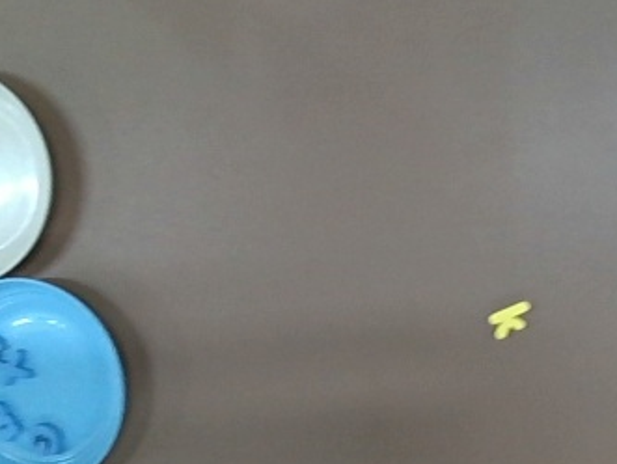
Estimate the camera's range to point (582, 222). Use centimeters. roughly 56.0 centimeters
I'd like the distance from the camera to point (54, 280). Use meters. roughly 0.705 meters
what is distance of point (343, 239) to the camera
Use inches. roughly 24.5 inches
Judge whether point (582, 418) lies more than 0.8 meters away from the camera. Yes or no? no
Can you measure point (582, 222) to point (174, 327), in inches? roughly 14.5 inches
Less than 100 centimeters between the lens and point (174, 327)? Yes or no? yes
